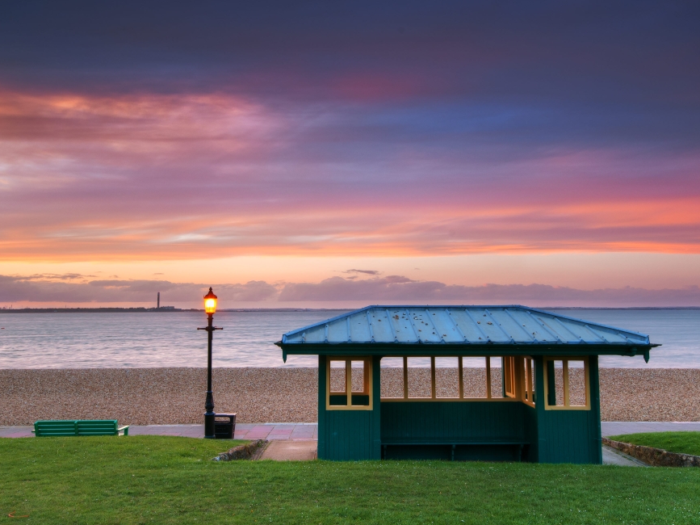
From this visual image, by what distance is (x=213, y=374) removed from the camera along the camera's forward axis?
3945 centimetres

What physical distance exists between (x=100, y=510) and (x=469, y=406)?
815 cm

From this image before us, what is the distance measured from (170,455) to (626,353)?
9.92m

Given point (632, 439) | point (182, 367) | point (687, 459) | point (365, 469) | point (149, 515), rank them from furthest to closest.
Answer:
point (182, 367) → point (632, 439) → point (687, 459) → point (365, 469) → point (149, 515)

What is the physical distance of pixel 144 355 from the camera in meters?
65.3

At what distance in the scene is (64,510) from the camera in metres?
8.37

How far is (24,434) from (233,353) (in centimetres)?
5275

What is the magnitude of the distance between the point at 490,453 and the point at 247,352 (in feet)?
195

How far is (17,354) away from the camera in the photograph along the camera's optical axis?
2683 inches

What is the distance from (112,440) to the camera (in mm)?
13446

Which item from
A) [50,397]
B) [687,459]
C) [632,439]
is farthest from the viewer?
[50,397]

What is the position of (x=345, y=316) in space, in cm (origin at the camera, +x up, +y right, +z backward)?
(-131, -10, -1382)

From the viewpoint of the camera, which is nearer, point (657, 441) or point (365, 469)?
point (365, 469)

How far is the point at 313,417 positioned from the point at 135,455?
10.1 metres

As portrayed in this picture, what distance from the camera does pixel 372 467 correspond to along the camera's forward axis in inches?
425

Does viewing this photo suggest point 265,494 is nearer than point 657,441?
Yes

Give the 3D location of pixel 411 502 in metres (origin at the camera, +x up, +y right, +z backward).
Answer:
(-3.64, 0.93, -8.67)

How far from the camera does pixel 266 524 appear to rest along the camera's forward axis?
7.74 m

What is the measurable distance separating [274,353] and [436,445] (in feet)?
184

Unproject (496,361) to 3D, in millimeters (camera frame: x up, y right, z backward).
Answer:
(-9495, 14045, -54887)

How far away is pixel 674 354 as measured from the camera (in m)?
67.2

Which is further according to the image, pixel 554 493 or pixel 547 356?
pixel 547 356

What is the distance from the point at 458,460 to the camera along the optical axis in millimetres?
13059
